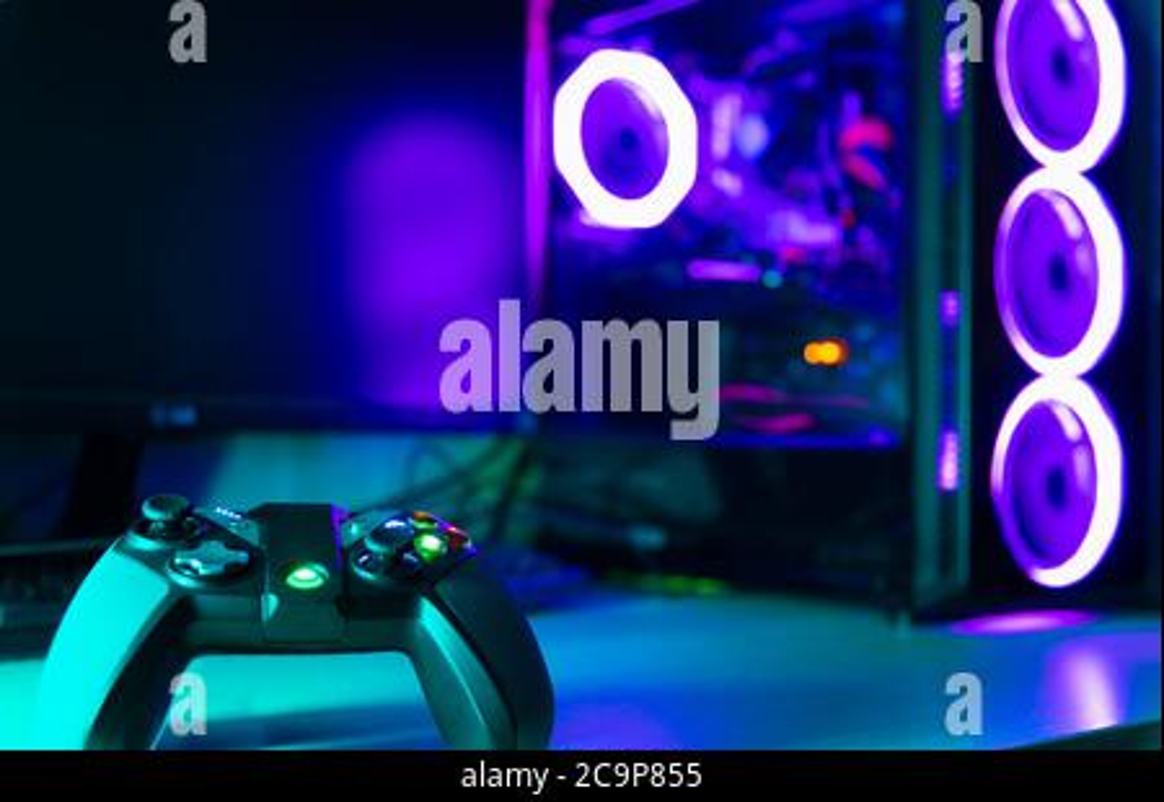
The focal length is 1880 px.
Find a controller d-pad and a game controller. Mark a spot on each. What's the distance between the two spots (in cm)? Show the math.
Controller d-pad: at (210, 562), depth ≈ 58.0 cm
Game controller: at (291, 611), depth ≈ 58.0 cm
Difference in the image plane ≈ 2.9 cm
Depth difference = 58.0 − 58.0 = 0.0 cm
Straight-line distance = √(difference in the image plane² + depth difference²) = √(2.9² + 0.0²) = 2.9 cm
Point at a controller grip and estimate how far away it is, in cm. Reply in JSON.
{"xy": [112, 661], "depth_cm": 57.2}
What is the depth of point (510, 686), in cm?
59.3
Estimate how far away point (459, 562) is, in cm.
60.6
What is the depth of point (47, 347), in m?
0.815
